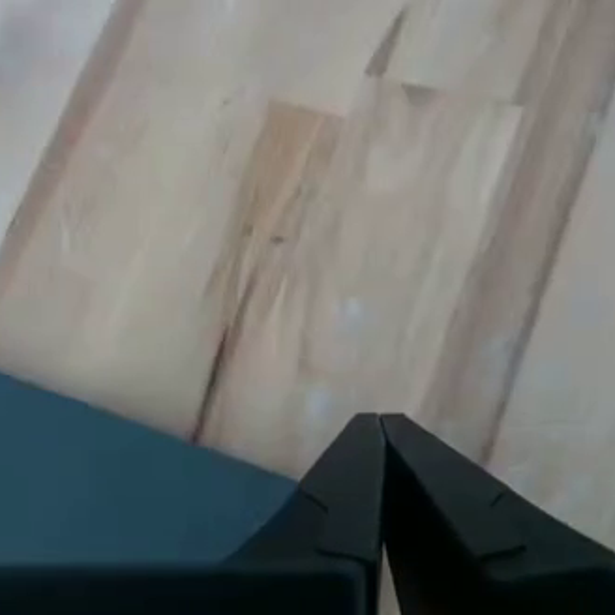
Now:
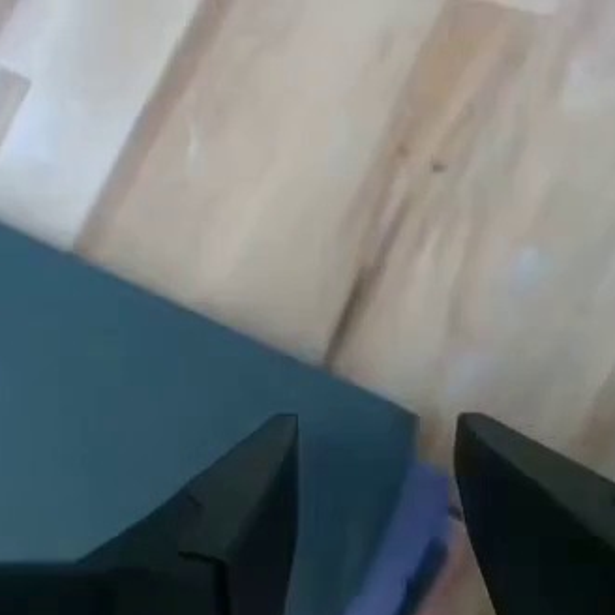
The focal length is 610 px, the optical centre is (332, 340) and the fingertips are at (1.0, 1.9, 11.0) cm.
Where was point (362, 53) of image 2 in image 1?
[207, 151]
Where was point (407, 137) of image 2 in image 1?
[251, 217]
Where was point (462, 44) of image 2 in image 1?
[285, 140]
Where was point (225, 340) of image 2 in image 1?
[114, 425]
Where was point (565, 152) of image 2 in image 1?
[373, 221]
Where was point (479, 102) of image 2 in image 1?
[304, 185]
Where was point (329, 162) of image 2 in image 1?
[188, 243]
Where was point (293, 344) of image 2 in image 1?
[173, 404]
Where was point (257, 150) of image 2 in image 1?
[125, 239]
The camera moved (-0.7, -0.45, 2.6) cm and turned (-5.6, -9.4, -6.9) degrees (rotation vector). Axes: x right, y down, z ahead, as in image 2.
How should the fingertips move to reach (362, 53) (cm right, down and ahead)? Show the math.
In image 1: (207, 151)
Lens distortion: small
Corrected for the turn = (207, 151) rotated by (5.6, 9.4, 6.9) degrees = (333, 79)
Parallax in x = 333 − 362 = -29 px
Pixels from centre = 333 − 332 = 1 px
Depth = (focal length × move right − pixels from centre × move ahead) ÷ parallax = (610 × (-0.7) − 1 × 2.6) ÷ (-29) = (-427 − 2.6) ÷ (-29) = -429.6 ÷ (-29) = 14.8 cm
Right of the camera = (x − centre x) × depth ÷ focal length = (362 − 332) × 14.8 ÷ 610 = 0.7 cm
Down from the camera = (y − centre y) × depth ÷ focal length = (53 − 340) × 14.8 ÷ 610 = -7.0 cm
From the fingertips = (right, down, depth) − fingertips = (0.7, -7.0, 14.8) − (1.0, 1.9, 11.0) = (-0.3, -8.9, 3.8) cm
Between the fingers? no
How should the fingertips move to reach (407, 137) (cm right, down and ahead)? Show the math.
In image 1: (251, 217)
Lens distortion: small
Corrected for the turn = (251, 217) rotated by (5.6, 9.4, 6.9) degrees = (370, 151)
Parallax in x = 370 − 407 = -37 px
Pixels from centre = 370 − 332 = 38 px
Depth = (focal length × move right − pixels from centre × move ahead) ÷ parallax = (610 × (-0.7) − 38 × 2.6) ÷ (-37) = (-427 − 98.8) ÷ (-37) = -525.8 ÷ (-37) = 14.2 cm
Right of the camera = (x − centre x) × depth ÷ focal length = (407 − 332) × 14.2 ÷ 610 = 1.7 cm
Down from the camera = (y − centre y) × depth ÷ focal length = (137 − 340) × 14.2 ÷ 610 = -4.7 cm
From the fingertips = (right, down, depth) − fingertips = (1.7, -4.7, 14.2) − (1.0, 1.9, 11.0) = (0.7, -6.6, 3.2) cm
Between the fingers? no
